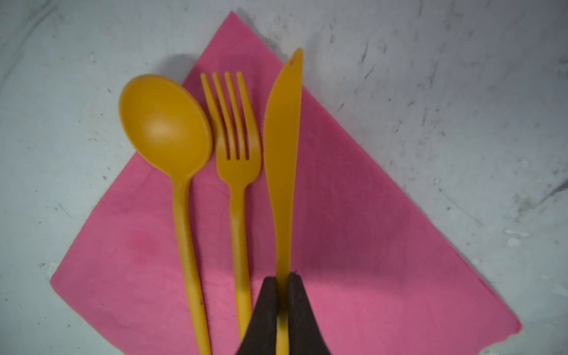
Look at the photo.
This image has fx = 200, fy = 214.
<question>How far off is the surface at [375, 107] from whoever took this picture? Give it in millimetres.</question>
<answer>Somewhere near 91 mm.</answer>
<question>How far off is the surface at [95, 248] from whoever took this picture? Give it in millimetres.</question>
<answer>Somewhere near 121 mm.</answer>
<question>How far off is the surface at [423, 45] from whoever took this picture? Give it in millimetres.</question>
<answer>Somewhere near 84 mm.</answer>
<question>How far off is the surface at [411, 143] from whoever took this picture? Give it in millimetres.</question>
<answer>Somewhere near 92 mm.</answer>
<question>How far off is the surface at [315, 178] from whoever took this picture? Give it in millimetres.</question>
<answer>Somewhere near 97 mm.</answer>
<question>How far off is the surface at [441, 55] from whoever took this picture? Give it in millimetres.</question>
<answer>Somewhere near 84 mm.</answer>
